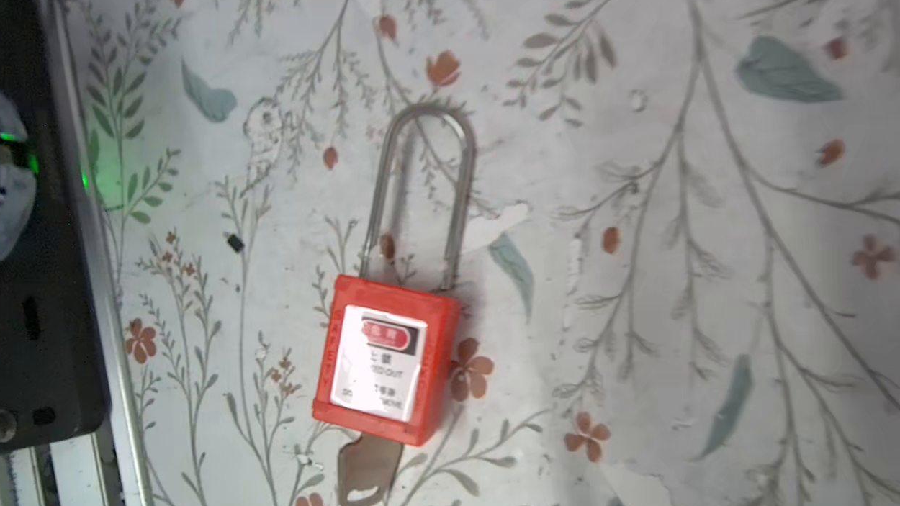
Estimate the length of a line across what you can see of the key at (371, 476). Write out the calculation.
Real span ≈ 2.1 cm
Endpoints: (338, 466), (392, 482)
Span in pixels = √((392 - 338)² + (482 - 466)²) = 56 px
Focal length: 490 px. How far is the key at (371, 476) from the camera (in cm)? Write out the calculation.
Depth = focal length · real span / span in pixels = 490 · 2.1 / 56 = 18.4 cm
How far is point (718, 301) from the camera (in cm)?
15.8
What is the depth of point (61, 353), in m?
0.181
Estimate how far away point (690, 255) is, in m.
0.159
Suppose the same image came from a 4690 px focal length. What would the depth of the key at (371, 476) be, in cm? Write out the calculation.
Depth = focal length · real span / span in pixels = 4690 · 2.1 / 56 = 175.9 cm
